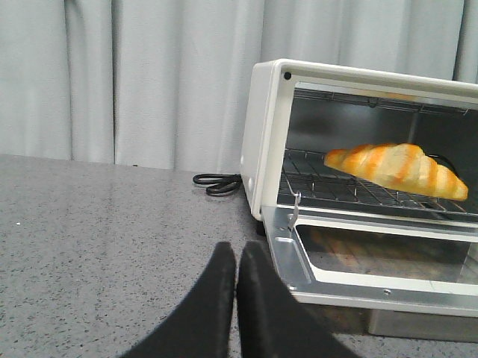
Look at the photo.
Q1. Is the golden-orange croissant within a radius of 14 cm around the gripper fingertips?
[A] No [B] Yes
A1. [A] No

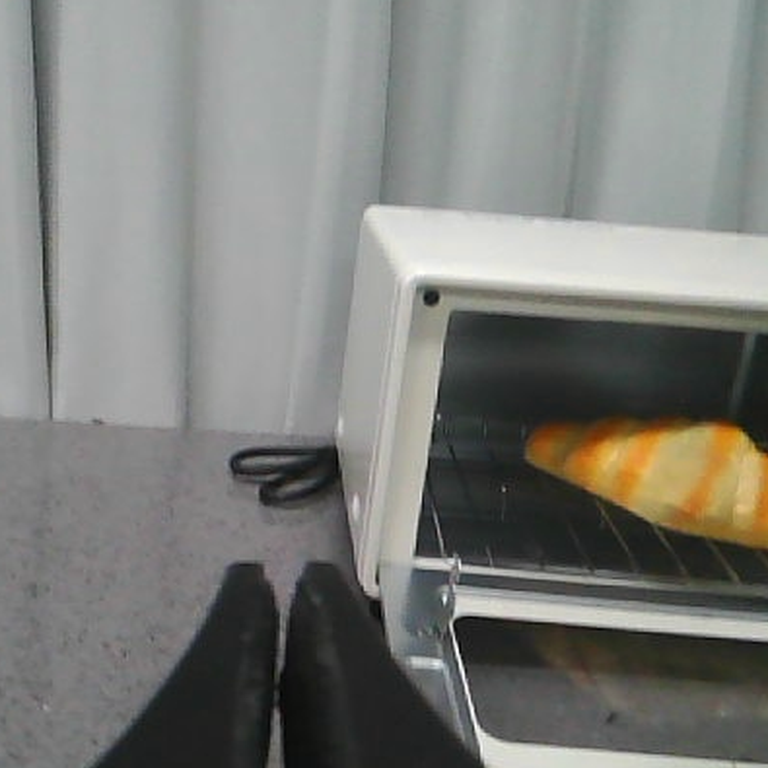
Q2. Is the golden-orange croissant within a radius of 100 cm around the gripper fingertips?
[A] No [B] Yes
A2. [B] Yes

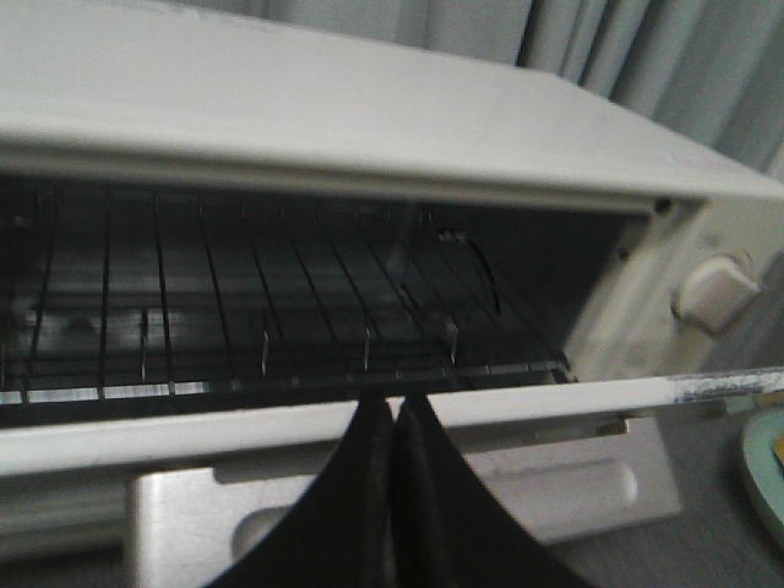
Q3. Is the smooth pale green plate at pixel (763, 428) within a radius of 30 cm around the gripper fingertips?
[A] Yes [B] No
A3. [B] No

